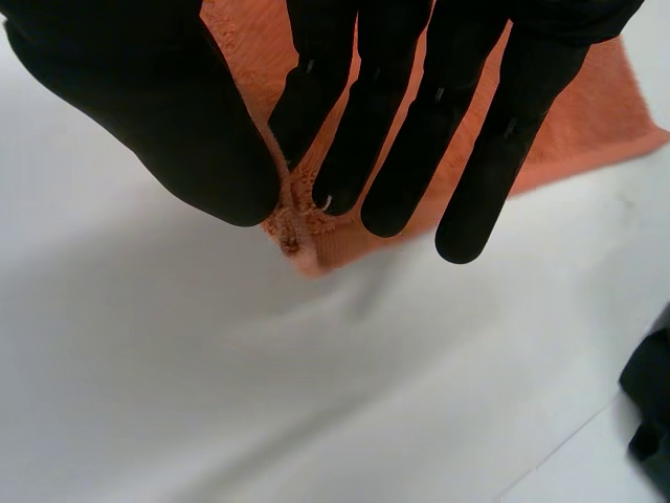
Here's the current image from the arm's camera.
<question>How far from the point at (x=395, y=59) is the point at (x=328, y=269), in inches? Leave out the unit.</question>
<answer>4.3</answer>
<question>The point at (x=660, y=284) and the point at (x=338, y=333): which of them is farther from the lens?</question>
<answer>point at (x=660, y=284)</answer>
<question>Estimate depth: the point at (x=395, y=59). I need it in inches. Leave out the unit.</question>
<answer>4.8</answer>
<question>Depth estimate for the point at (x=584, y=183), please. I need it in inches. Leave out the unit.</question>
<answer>11.2</answer>
